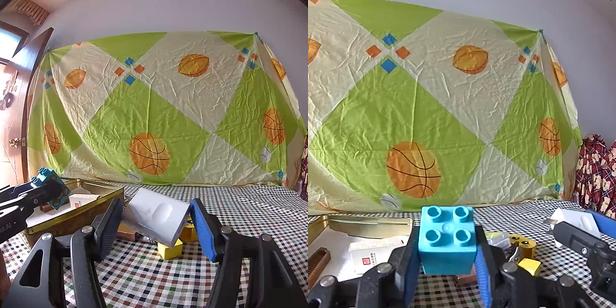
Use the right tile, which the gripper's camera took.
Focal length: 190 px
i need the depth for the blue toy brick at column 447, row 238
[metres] Roughly 0.093 meters.
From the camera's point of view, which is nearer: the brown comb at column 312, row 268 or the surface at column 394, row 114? The brown comb at column 312, row 268.
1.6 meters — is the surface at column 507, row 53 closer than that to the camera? Yes.
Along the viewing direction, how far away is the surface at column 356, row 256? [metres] Roughly 0.200 meters.
